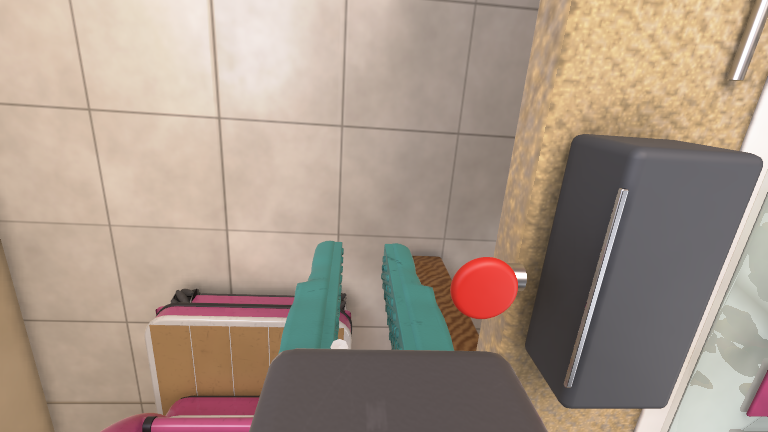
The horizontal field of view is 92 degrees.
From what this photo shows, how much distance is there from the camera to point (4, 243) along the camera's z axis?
3.244 feet

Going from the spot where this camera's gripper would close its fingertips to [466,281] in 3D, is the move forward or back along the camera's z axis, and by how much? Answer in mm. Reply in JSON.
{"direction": "forward", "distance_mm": 26}

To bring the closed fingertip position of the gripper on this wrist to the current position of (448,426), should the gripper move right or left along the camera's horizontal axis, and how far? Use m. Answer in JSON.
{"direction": "right", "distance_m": 0.016}

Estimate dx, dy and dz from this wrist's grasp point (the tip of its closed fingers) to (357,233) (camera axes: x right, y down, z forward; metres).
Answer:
(-0.065, 0.030, 0.880)

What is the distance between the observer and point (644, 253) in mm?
193

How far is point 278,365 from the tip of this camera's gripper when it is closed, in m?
0.123

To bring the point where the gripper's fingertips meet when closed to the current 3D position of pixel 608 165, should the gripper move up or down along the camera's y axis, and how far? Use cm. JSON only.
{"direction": "up", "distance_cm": 4.6}

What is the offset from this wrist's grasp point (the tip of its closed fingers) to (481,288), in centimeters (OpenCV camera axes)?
(6.0, 1.8, 2.8)

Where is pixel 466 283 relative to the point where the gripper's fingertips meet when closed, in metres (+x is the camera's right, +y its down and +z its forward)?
(0.052, 0.016, 0.027)

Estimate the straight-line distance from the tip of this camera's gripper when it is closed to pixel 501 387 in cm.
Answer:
12.6

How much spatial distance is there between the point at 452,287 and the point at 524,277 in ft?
0.143

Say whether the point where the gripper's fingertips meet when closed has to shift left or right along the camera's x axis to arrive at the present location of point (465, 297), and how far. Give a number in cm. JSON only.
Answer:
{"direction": "right", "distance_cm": 5.2}

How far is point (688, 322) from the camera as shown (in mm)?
210

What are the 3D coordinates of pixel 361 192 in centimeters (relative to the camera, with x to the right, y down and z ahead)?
(-6.1, -6.3, 101.0)

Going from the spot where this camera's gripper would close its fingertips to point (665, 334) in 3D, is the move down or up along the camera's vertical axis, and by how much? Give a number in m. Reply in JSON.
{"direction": "down", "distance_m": 0.047}

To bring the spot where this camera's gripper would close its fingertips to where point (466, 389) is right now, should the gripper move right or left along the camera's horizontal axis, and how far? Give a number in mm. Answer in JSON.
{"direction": "right", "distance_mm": 19}

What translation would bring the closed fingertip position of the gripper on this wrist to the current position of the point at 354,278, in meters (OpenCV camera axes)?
(-0.077, 0.163, 0.926)

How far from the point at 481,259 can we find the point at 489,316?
3.3cm

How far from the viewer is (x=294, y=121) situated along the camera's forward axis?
938 millimetres

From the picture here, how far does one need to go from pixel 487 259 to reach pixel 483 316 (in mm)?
33
